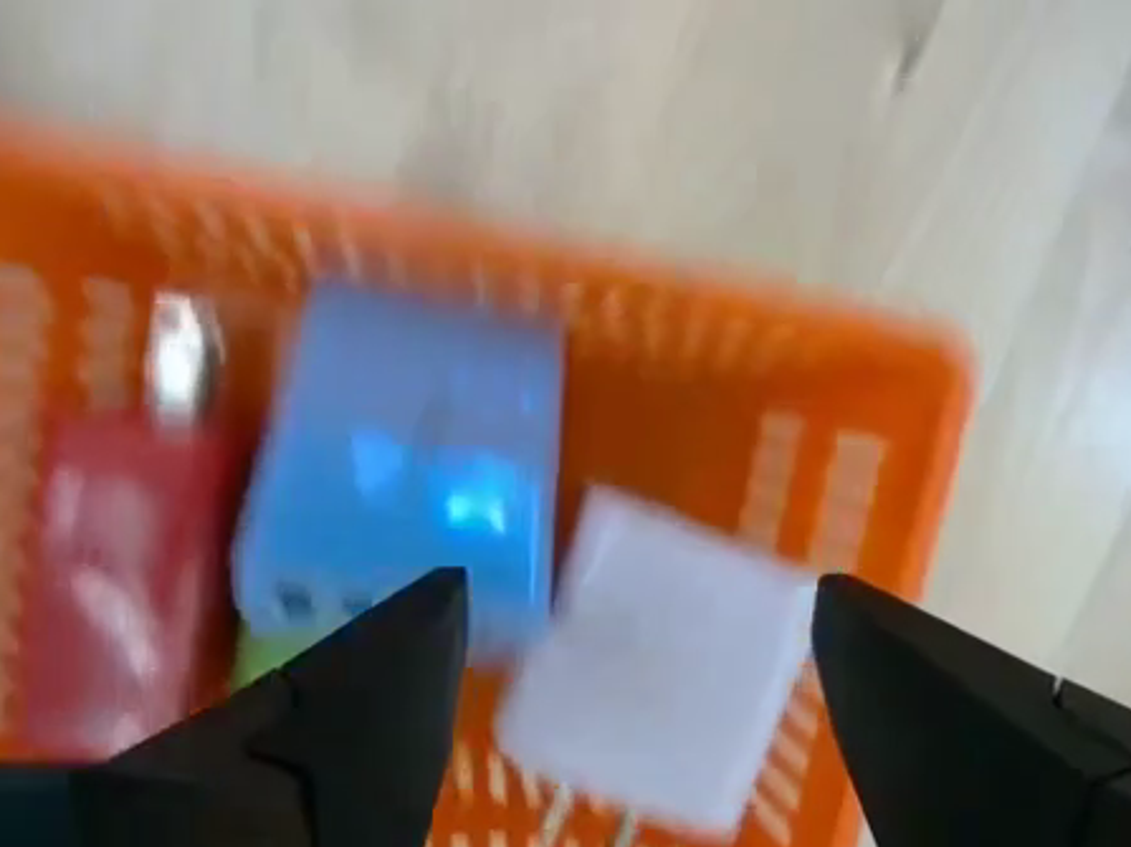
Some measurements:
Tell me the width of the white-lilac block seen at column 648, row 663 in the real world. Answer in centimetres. About 3.8 cm across.
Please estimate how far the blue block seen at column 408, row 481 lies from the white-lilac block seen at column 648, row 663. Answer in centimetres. It's about 4.4 cm.
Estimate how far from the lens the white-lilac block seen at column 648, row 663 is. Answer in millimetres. Close to 120 mm.
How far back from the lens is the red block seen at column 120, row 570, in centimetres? Somewhere near 12.1 cm.
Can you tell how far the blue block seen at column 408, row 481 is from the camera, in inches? 4.7 in from the camera.
